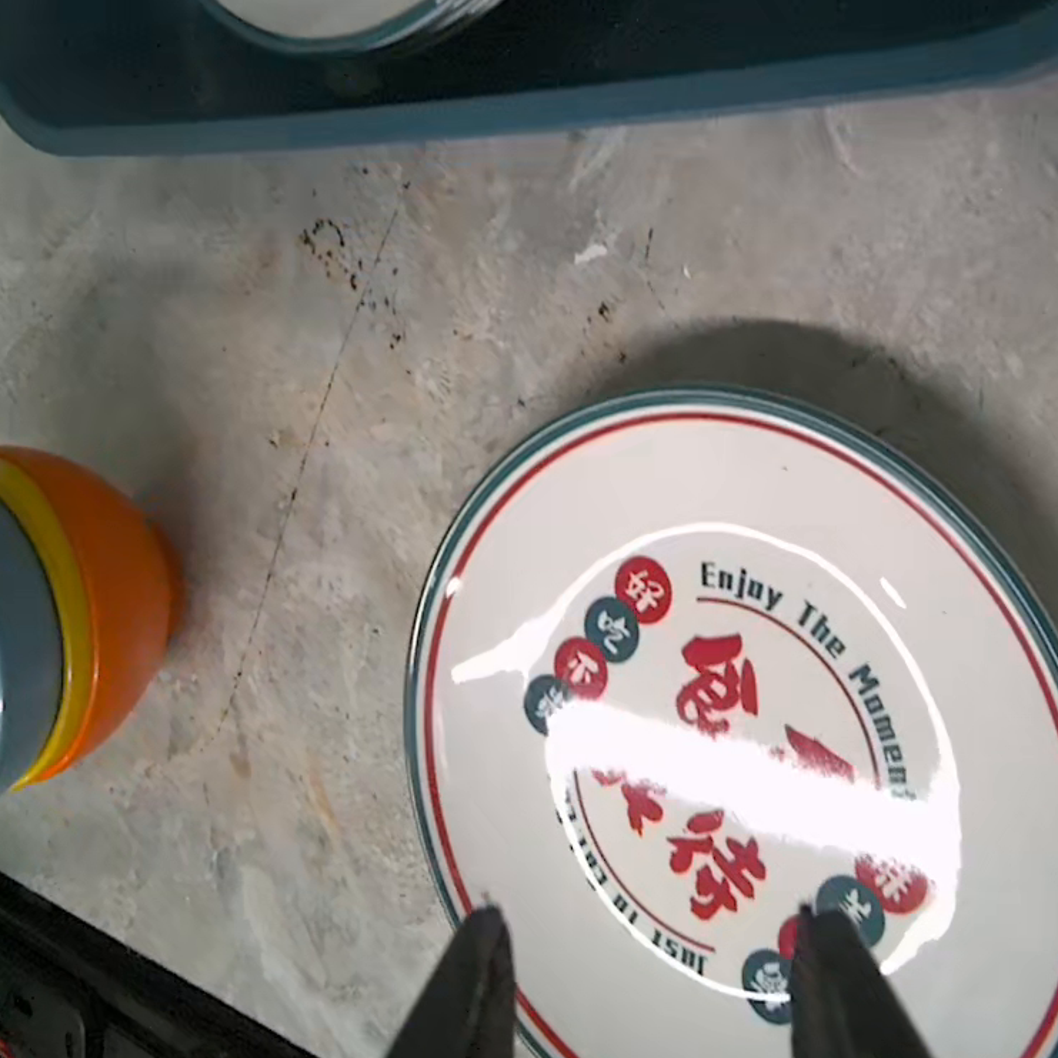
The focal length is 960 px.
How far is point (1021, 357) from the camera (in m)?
0.231
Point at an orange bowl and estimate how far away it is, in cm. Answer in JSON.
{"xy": [117, 544], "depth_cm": 33.8}
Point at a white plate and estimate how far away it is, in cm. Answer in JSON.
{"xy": [717, 610], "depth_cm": 27.1}
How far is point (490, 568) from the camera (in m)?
0.291
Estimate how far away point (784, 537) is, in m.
0.254
